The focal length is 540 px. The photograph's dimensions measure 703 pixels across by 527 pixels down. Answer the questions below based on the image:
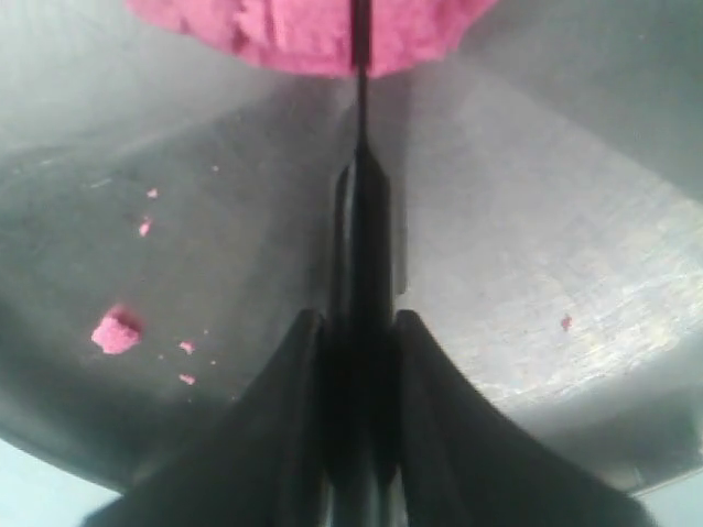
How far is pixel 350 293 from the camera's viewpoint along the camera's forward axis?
10.6 centimetres

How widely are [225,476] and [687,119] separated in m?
0.103

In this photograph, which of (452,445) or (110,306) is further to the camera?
(110,306)

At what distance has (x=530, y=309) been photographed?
0.415 ft

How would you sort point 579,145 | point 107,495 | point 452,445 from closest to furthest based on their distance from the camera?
point 452,445
point 579,145
point 107,495

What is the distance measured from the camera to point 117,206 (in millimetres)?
112

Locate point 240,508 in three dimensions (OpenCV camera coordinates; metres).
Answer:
(-0.012, 0.027, 0.063)

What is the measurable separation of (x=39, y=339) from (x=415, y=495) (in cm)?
9.2

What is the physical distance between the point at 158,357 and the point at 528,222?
0.090 metres

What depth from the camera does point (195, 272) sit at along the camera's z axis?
120 millimetres

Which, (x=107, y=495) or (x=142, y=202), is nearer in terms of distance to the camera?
(x=142, y=202)

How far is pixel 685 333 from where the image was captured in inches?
5.12

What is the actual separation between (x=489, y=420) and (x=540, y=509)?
24 millimetres

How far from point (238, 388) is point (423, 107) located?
81 mm

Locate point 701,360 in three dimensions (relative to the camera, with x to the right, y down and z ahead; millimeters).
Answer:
(84, 23, 133)

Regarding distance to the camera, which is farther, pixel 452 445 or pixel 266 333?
pixel 266 333

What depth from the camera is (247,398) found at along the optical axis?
0.093 meters

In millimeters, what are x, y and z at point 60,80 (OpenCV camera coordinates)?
(-54, -34, 100)

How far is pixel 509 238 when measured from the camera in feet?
0.385

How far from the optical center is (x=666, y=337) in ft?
0.428

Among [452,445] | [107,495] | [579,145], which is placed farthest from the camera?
[107,495]

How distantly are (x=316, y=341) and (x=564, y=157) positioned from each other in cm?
6.2

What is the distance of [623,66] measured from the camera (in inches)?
3.95
